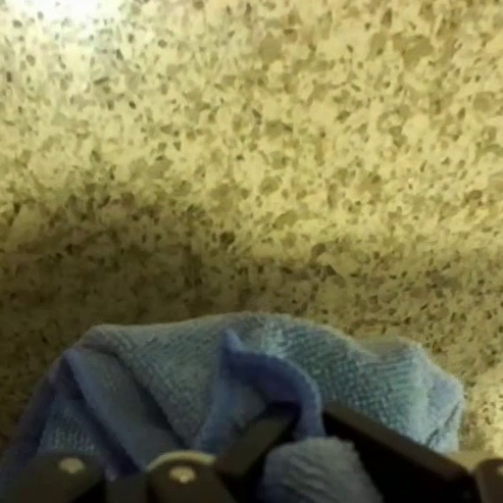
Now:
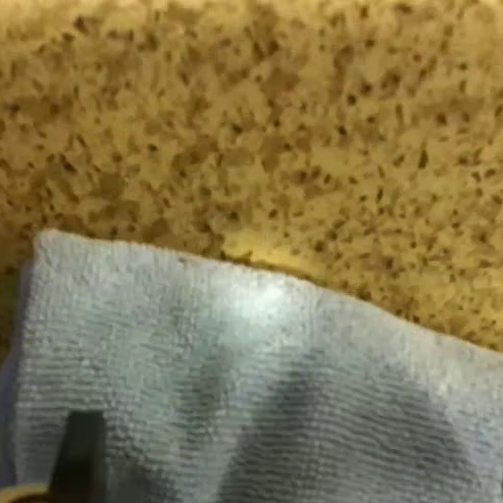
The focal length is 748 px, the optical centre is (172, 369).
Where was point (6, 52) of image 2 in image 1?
[15, 259]
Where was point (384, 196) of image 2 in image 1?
hidden
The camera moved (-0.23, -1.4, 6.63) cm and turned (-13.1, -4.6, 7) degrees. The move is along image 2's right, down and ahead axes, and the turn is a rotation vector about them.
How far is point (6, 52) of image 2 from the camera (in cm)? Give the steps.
In image 1: (15, 259)
Lens distortion: small
With the camera's turn undone = (15, 259) rotated by (13.1, 4.6, -7) degrees = (46, 96)
Parallax in y = 96 - 52 = 44 px
Pixels from centre = 96 - 369 = -273 px
Depth = (focal length * move down - pixels from centre * move ahead) / parallax = (748 * (-1.4) - (-273) * 6.63) / 44 = (-1047.2 - (-1809.99)) / 44 = 762.79 / 44 = 17.3 cm
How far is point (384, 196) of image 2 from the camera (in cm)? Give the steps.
In image 1: hidden, so can't triangulate
Depth ≈ 19.6 cm
